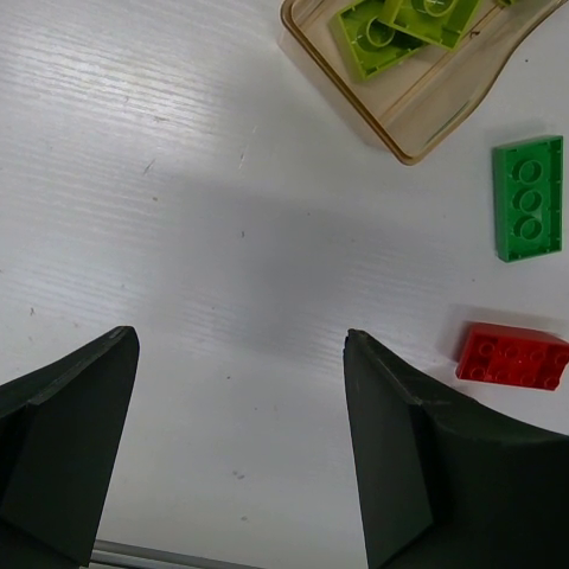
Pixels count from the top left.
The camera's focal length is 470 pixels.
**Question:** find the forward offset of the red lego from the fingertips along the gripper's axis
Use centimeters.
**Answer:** 6.3cm

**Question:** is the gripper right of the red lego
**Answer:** no

